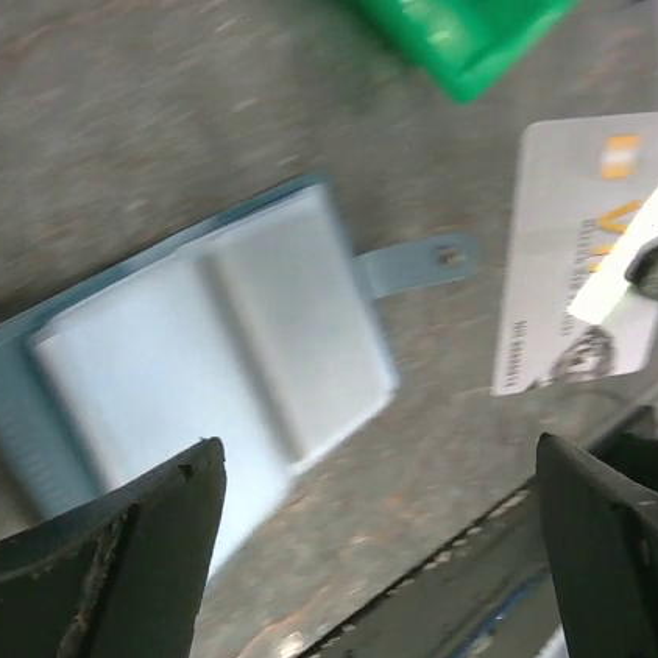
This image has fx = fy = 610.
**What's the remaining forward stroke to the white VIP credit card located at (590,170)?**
0.058 m.

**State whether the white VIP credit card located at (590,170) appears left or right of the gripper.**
Right.

